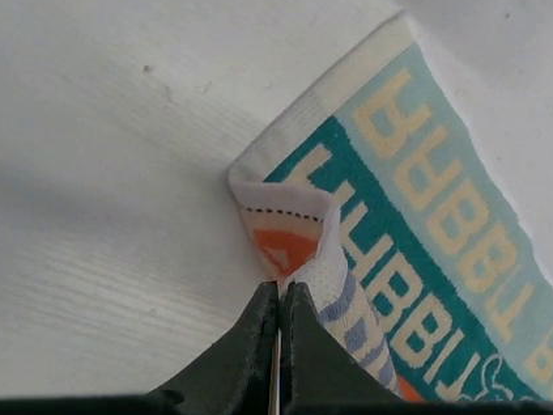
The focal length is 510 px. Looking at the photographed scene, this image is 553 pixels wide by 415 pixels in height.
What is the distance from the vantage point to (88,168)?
0.207 metres

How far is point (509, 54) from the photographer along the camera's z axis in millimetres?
288

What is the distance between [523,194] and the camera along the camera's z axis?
320 mm

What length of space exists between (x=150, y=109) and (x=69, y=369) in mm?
115

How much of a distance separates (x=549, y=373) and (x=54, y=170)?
0.372 metres

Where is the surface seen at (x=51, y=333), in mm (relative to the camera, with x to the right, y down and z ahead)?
(-92, 52, 216)

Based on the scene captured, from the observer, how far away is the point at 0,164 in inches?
7.65

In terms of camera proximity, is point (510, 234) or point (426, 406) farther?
point (510, 234)

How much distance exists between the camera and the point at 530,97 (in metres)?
0.303

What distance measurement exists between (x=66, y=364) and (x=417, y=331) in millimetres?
194

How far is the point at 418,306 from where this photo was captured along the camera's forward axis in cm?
30.0

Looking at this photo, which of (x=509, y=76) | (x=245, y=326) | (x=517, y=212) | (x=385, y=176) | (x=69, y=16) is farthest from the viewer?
(x=517, y=212)

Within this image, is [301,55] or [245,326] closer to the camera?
[245,326]

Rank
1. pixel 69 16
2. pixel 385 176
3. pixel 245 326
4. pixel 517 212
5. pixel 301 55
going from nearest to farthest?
1. pixel 245 326
2. pixel 69 16
3. pixel 301 55
4. pixel 385 176
5. pixel 517 212

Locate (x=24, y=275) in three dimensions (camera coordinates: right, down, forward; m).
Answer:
(-0.098, 0.027, 0.206)

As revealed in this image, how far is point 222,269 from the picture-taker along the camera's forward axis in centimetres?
24.1

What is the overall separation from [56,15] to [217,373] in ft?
0.526

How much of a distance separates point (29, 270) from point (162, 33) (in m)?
0.107

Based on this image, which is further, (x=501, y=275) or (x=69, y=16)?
(x=501, y=275)

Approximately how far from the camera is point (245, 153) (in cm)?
23.3

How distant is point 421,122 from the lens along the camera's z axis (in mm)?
271

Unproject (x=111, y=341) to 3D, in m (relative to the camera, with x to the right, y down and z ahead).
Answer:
(-0.071, 0.058, 0.227)
